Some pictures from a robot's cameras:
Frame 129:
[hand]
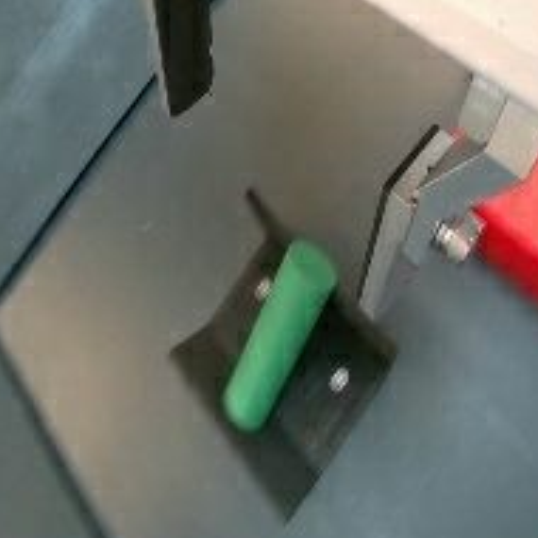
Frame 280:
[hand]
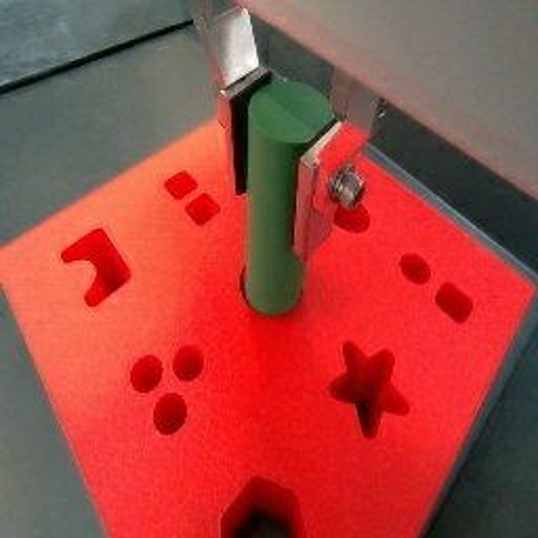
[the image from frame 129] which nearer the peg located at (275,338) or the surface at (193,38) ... the surface at (193,38)
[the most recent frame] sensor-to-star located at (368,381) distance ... 178 mm
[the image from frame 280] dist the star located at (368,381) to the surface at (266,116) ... 119 mm
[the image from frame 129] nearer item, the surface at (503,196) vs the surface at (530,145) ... the surface at (530,145)
